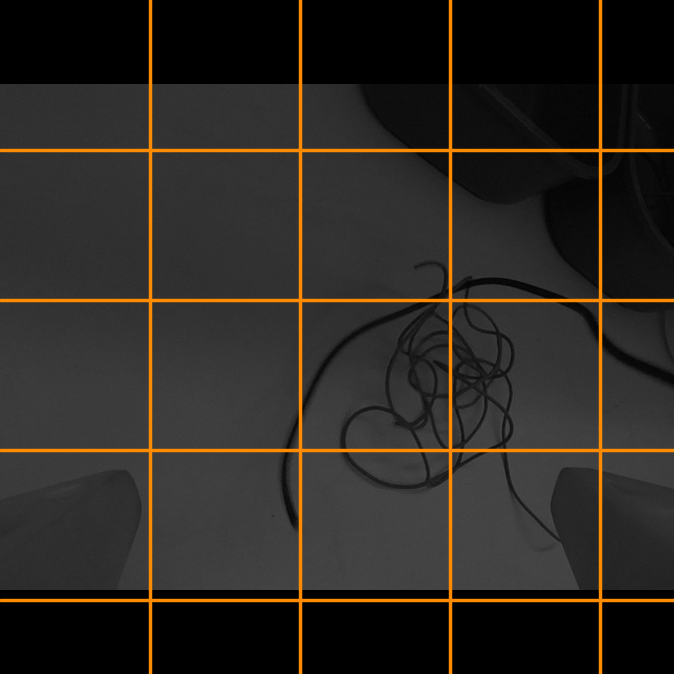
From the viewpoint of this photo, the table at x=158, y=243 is 16.8 cm away.
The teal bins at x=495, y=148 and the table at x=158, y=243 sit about 17.6 cm from each other.
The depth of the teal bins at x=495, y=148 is 21.8 cm.
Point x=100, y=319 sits 15.3 cm from the camera.
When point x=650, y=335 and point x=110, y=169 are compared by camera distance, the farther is point x=650, y=335.
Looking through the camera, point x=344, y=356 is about 20.1 cm away.
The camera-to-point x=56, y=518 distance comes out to 7.0 cm.
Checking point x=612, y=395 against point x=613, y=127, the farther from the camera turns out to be point x=612, y=395.
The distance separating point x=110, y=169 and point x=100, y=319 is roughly 6.1 cm.
